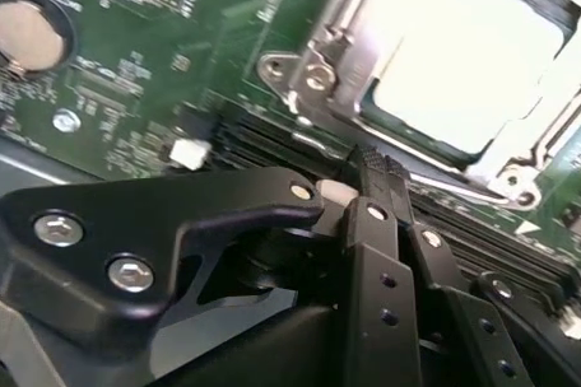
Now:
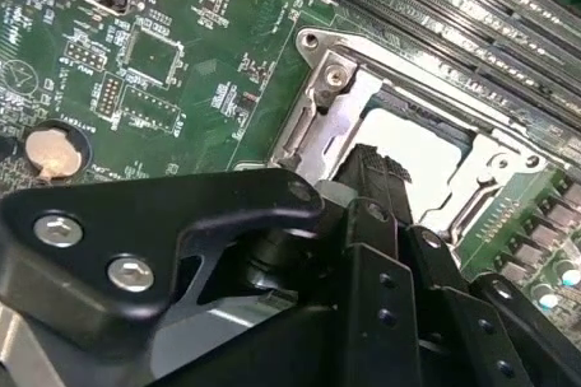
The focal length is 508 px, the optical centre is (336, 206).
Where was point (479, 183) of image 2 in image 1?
[579, 85]
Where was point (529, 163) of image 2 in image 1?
out of view
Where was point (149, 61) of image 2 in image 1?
out of view
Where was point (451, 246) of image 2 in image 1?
[534, 170]
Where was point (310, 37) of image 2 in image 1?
out of view
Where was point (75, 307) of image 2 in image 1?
on the gripper
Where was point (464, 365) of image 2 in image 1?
on the gripper
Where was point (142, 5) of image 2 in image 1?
out of view
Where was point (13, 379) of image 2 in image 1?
on the gripper
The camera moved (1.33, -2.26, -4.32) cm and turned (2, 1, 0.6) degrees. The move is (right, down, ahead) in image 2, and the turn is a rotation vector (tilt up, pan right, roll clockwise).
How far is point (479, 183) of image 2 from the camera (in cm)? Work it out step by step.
In image 1: (579, 85)
Lens distortion: small
With the camera's turn undone = (579, 85) rotated by (-2, -1, -0.6) degrees = (565, 102)
Disparity in x = 565 - 479 = 86 px
Pixels from centre = 565 - 336 = 229 px
Depth = (focal length · move right - pixels from centre · move ahead) / disparity = (508 · 1.33 - 229 · (-4.32)) / 86 = (675.64 - (-989.28)) / 86 = 1664.92 / 86 = 19.4 cm
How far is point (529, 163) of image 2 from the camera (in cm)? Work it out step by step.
In image 1: out of view, so can't triangulate
Depth by eye ≈ 19.3 cm
